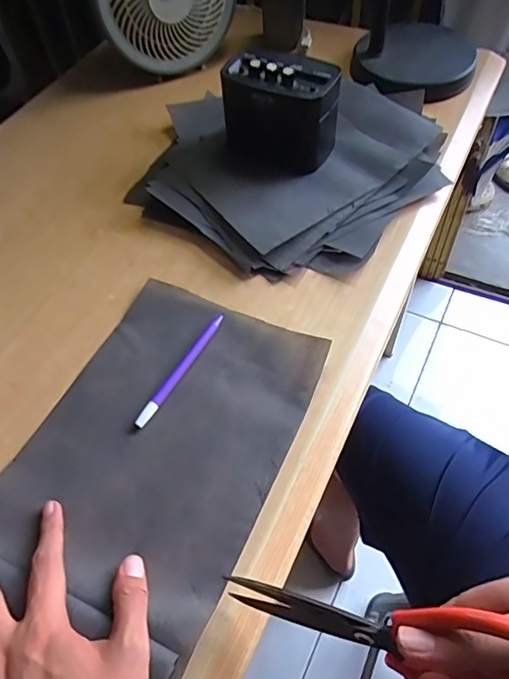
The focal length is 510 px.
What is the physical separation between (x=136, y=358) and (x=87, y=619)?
22.4cm

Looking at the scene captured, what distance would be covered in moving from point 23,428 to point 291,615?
271mm

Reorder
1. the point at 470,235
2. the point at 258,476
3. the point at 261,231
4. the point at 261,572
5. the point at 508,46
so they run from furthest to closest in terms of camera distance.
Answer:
the point at 470,235 → the point at 508,46 → the point at 261,231 → the point at 258,476 → the point at 261,572

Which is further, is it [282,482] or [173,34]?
[173,34]

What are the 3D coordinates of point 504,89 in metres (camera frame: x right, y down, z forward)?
(0.446, -0.444, 0.918)

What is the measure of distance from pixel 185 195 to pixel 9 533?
0.386 m

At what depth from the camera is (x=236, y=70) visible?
0.578m

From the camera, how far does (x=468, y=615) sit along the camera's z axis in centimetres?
23.8

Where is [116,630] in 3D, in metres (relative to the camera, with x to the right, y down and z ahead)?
(-0.086, 0.183, 0.309)

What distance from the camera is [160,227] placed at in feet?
1.880

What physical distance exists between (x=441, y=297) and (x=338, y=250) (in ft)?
3.408

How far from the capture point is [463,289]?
4.898 feet

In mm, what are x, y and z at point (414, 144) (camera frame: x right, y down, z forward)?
(189, -230, 605)

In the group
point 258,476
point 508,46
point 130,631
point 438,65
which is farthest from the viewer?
point 508,46

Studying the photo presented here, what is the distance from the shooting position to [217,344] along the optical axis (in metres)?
0.479

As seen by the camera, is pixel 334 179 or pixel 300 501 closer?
pixel 300 501

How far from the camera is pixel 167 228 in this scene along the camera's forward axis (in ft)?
1.871

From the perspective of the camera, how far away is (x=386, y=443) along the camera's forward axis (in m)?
0.601

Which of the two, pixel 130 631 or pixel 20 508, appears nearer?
pixel 130 631

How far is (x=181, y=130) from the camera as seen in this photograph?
2.141 ft

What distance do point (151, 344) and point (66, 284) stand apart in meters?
0.127

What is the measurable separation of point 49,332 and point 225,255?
0.636 ft

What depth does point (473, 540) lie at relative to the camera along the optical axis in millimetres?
514
